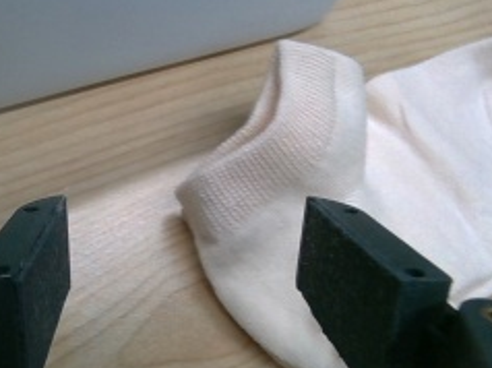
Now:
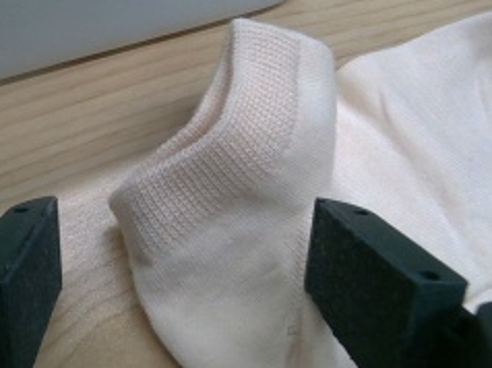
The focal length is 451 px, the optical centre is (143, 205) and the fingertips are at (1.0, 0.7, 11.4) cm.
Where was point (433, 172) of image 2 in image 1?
[448, 173]
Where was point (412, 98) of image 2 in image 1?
[427, 110]
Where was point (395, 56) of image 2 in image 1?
[410, 75]
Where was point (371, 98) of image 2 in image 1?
[391, 110]
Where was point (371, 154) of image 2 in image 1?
[393, 156]
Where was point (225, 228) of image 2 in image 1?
[277, 213]
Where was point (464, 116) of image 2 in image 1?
[472, 127]
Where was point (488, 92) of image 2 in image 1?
out of view
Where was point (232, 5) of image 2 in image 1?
[267, 28]
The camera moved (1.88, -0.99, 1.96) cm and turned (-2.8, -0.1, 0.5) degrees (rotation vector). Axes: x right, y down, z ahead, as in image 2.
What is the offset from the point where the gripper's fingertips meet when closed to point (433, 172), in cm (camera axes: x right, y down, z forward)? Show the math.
Match in image 1: (448, 173)
Lens distortion: small
Corrected for the turn = (448, 173) rotated by (2.8, 0.1, -0.5) degrees = (450, 148)
Disparity in y = 148 - 172 = -24 px
Pixels from centre = 148 - 205 = -57 px
Depth = (focal length * move down - pixels from centre * move ahead) / disparity = (451 * (-0.99) - (-57) * 1.96) / (-24) = (-446.49 - (-111.72)) / (-24) = -334.77 / (-24) = 13.9 cm
Right of the camera = (x - centre x) * depth / focal length = (433 - 143) * 13.9 / 451 = 8.9 cm
Down from the camera = (y - centre y) * depth / focal length = (172 - 205) * 13.9 / 451 = -1.0 cm
From the fingertips = (right, down, depth) - fingertips = (8.9, -1.0, 13.9) - (1.0, 0.7, 11.4) = (7.9, -1.7, 2.5) cm
Between the fingers? no
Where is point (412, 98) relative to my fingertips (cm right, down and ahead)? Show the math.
Match in image 1: (427, 110)
Lens distortion: small
Corrected for the turn = (427, 110) rotated by (2.8, 0.1, -0.5) degrees = (431, 84)
Disparity in x = 431 - 412 = 19 px
Pixels from centre = 431 - 143 = 288 px
Depth = (focal length * move right - pixels from centre * move ahead) / disparity = (451 * 1.88 - 288 * 1.96) / 19 = (847.88 - 564.48) / 19 = 283.4 / 19 = 14.9 cm
Right of the camera = (x - centre x) * depth / focal length = (412 - 143) * 14.9 / 451 = 8.9 cm
Down from the camera = (y - centre y) * depth / focal length = (98 - 205) * 14.9 / 451 = -3.5 cm
From the fingertips = (right, down, depth) - fingertips = (8.9, -3.5, 14.9) - (1.0, 0.7, 11.4) = (7.9, -4.2, 3.5) cm
Between the fingers? no
